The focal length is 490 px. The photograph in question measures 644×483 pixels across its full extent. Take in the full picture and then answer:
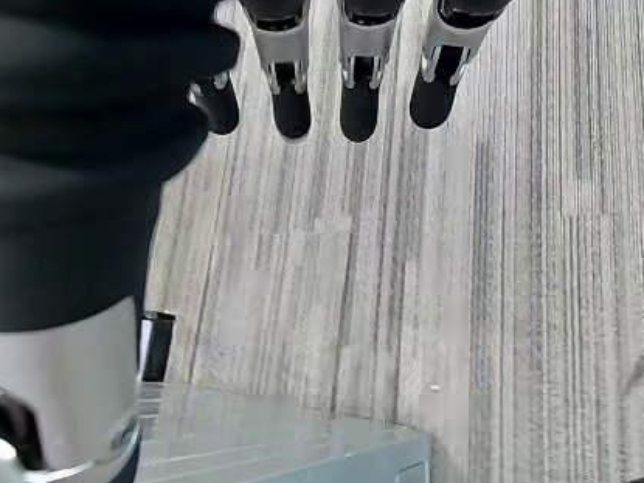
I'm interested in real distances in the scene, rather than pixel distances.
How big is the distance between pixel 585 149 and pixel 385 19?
0.566 metres

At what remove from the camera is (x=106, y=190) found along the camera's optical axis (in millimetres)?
63

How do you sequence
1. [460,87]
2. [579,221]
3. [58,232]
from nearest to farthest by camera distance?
[58,232]
[579,221]
[460,87]

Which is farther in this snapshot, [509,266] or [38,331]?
[509,266]

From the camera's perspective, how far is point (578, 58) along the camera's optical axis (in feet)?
2.100

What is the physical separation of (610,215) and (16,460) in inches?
24.99

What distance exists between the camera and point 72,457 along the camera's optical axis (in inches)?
3.15

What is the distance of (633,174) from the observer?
0.575 meters

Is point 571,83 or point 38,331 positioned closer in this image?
point 38,331

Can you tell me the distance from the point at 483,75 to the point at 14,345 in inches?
28.81

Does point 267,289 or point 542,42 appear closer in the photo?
point 542,42

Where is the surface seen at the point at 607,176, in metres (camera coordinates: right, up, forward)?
(0.341, 0.078, 0.588)

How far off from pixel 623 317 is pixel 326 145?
0.482 metres

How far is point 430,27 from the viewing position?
0.477 ft

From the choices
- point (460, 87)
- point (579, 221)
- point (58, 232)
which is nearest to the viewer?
point (58, 232)

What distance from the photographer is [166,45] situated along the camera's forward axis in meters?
0.064

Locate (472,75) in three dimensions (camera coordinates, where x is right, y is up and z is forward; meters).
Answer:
(0.217, 0.239, 0.707)

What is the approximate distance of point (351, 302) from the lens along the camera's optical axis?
712mm

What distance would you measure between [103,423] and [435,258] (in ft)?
2.014

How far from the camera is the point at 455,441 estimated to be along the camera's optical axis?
1.958ft

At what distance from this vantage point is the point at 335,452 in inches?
17.57

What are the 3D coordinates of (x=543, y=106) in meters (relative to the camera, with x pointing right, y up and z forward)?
(0.291, 0.177, 0.646)

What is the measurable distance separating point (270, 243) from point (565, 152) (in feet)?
1.482
